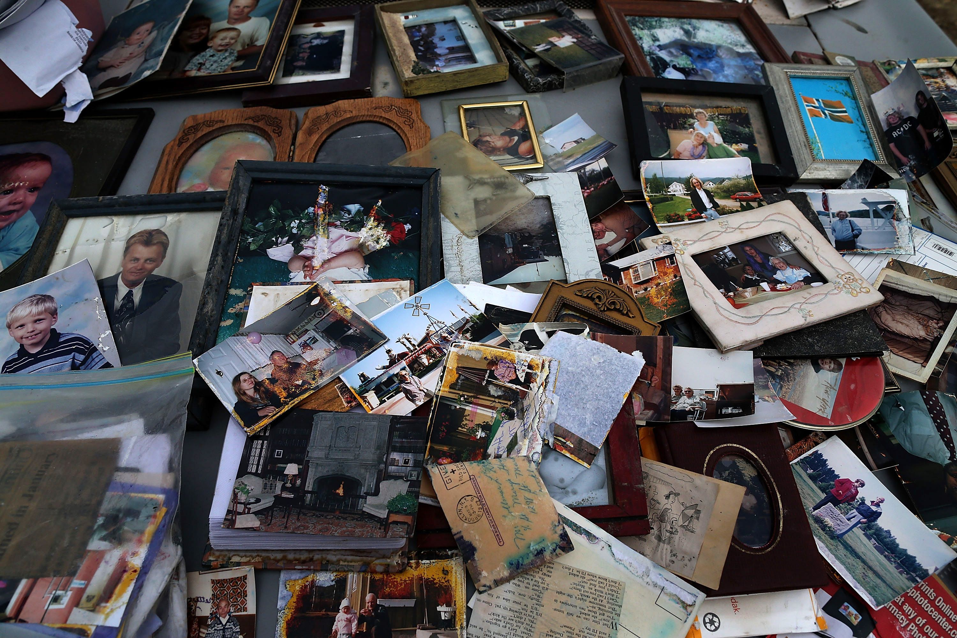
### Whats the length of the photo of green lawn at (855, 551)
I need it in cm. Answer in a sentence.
The actual length of the photo of green lawn at (855, 551) is close to 15.0 cm.

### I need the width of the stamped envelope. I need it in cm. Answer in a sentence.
For the stamped envelope, the width is 8.5 cm.

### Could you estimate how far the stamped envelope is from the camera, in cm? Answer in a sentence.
The z-distance from the camera to the stamped envelope is 51.4 cm.

